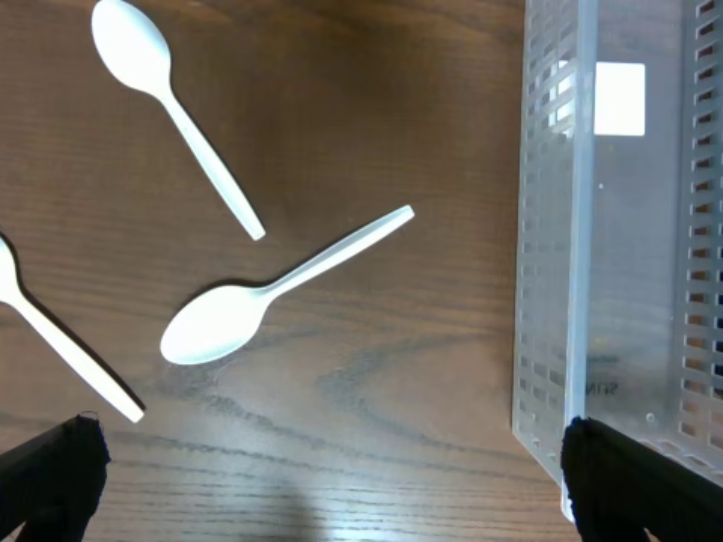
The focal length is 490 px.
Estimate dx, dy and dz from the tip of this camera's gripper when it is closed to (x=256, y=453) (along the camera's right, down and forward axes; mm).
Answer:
(-57, 77, 198)

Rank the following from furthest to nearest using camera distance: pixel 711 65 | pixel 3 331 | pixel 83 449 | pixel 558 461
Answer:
pixel 711 65 → pixel 3 331 → pixel 558 461 → pixel 83 449

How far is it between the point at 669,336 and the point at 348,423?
21.2 centimetres

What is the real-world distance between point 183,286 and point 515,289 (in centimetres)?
20.4

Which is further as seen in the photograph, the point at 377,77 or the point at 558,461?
the point at 377,77

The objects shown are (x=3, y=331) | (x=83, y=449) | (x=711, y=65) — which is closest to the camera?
(x=83, y=449)

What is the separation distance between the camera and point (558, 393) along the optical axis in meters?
0.247

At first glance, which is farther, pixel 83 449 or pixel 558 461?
pixel 558 461

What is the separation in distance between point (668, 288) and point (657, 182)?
6.7 centimetres

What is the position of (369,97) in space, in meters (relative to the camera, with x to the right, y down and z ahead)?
(0.004, -0.106, 0.298)

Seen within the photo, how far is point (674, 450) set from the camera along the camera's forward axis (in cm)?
31.9

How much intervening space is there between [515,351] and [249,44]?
248mm

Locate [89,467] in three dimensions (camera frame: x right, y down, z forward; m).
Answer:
(-0.051, 0.037, 0.088)

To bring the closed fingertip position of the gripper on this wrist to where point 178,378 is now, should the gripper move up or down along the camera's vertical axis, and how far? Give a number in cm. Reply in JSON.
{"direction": "down", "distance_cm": 3.1}

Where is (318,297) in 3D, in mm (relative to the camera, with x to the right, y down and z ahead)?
(-27, 16, 296)

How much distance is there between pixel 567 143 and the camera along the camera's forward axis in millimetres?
248

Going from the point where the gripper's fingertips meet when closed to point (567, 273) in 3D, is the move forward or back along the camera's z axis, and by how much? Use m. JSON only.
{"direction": "forward", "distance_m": 0.144}

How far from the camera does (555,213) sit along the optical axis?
25.7 centimetres

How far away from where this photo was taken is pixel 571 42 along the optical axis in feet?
0.802

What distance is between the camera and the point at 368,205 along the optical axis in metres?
0.299

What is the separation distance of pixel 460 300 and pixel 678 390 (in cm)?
15.3

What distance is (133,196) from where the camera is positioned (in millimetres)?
281

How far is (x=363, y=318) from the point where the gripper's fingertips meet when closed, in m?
0.205

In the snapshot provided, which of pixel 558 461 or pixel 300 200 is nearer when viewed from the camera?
pixel 558 461

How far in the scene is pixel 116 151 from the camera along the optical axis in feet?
0.917

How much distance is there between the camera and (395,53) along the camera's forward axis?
299mm

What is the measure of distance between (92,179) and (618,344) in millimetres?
339
